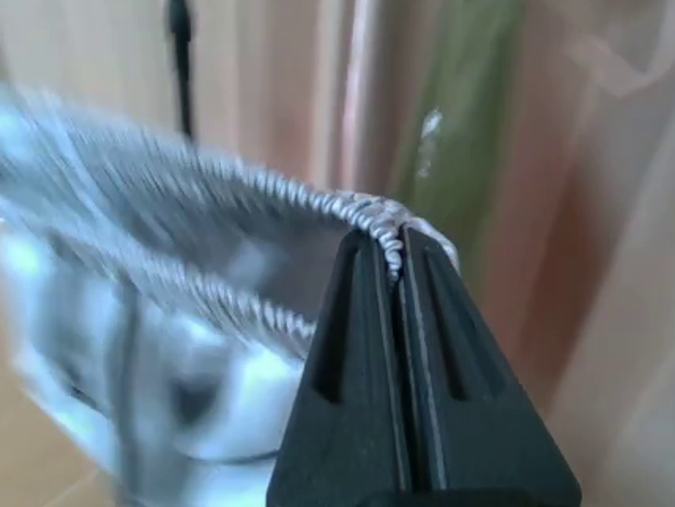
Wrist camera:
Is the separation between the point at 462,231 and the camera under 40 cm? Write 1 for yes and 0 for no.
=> 0
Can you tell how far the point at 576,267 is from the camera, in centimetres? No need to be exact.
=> Estimated at 58 cm.
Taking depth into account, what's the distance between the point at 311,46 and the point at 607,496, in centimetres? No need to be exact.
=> 74 cm
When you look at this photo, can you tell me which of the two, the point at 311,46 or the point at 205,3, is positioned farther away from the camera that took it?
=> The point at 205,3 is further.
